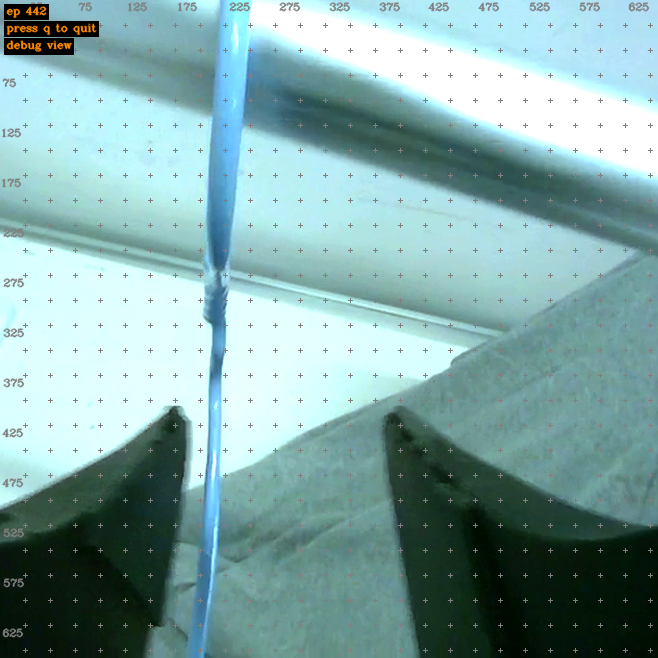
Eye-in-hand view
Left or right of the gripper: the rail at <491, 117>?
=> right
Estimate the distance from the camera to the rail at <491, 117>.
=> 7.9cm
